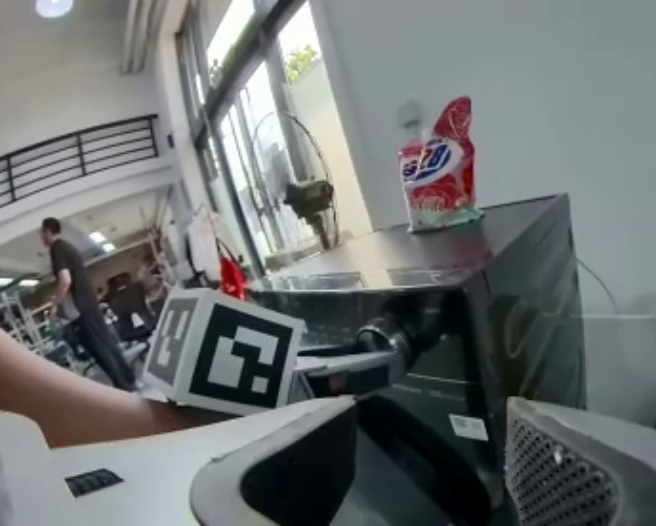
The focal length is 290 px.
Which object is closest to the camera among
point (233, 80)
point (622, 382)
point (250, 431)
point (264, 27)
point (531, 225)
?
point (250, 431)

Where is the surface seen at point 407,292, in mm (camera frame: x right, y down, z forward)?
(71, 27, 256)

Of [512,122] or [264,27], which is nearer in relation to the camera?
[512,122]

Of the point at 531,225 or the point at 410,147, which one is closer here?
the point at 531,225

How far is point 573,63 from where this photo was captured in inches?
19.86

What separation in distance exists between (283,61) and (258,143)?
0.81m

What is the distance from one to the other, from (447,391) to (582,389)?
1.928 feet

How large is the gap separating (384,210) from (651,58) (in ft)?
3.70

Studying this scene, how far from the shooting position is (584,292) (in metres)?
0.67

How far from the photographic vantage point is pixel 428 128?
0.97 meters

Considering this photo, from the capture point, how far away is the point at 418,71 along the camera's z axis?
917 millimetres

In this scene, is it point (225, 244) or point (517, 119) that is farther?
point (225, 244)

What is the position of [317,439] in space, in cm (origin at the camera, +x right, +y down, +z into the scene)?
(-0.5, 5.1, 7.8)

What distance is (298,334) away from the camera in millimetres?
189

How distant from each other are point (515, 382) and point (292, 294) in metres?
0.32

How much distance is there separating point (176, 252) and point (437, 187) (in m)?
5.07

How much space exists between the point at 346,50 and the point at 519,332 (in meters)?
1.38

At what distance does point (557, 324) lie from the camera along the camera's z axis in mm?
353

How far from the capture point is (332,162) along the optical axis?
1916 millimetres

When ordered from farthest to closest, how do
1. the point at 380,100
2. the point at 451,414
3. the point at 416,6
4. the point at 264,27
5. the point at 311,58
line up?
the point at 264,27
the point at 311,58
the point at 380,100
the point at 416,6
the point at 451,414

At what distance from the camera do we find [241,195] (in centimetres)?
345.2

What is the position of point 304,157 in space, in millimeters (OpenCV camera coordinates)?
(-204, -798, 2194)

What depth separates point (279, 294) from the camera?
0.47m
